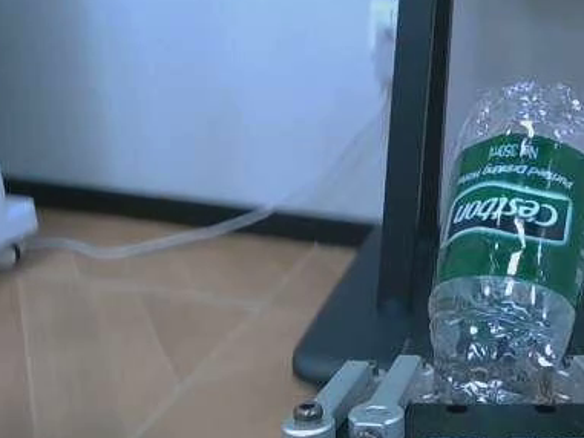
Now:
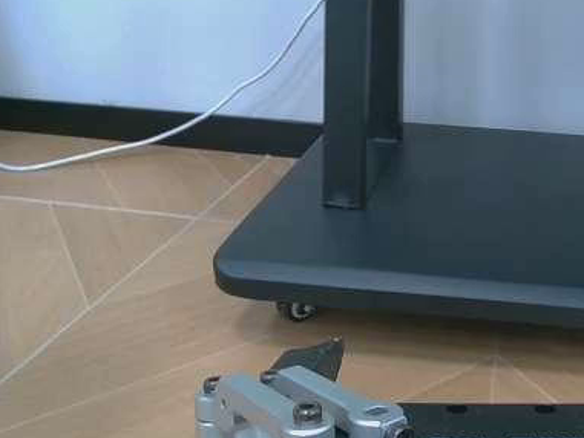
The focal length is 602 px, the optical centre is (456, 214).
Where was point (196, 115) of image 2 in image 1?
[258, 207]
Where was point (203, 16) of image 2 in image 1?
[269, 126]
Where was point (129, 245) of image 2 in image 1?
[206, 330]
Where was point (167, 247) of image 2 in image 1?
[238, 333]
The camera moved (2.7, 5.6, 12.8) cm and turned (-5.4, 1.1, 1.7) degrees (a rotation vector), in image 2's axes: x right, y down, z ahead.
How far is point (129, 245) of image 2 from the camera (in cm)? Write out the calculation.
In image 1: (206, 330)
Lens distortion: small
With the camera's turn undone = (206, 330) rotated by (5.4, -1.1, -1.7) degrees = (199, 280)
Shift in x = 199 − 129 = 70 px
Pixels from centre = 199 − 456 = -257 px
Depth = (focal length × move right − pixels from centre × move ahead) / shift = (602 × 2.7 − (-257) × 12.8) / 70 = (1625.4 − (-3289.6)) / 70 = 4915 / 70 = 70.2 cm
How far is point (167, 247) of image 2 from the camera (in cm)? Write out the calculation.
In image 1: (238, 333)
Lens distortion: small
With the camera's turn undone = (238, 333) rotated by (5.4, -1.1, -1.7) degrees = (231, 282)
Shift in x = 231 − 167 = 64 px
Pixels from centre = 231 − 456 = -225 px
Depth = (focal length × move right − pixels from centre × move ahead) / shift = (602 × 2.7 − (-225) × 12.8) / 64 = (1625.4 − (-2880)) / 64 = 4505.4 / 64 = 70.4 cm
